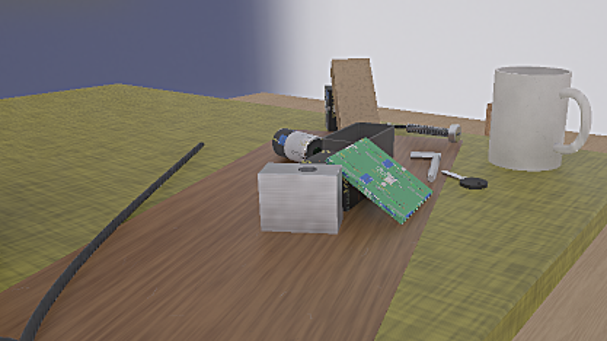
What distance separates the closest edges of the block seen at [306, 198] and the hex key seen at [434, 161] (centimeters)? 13
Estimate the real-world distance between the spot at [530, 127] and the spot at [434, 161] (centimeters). 10
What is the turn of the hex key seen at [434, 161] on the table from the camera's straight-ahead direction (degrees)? 17
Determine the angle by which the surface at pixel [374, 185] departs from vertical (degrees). 57
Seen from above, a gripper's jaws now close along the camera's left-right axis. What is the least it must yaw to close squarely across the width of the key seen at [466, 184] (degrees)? 26
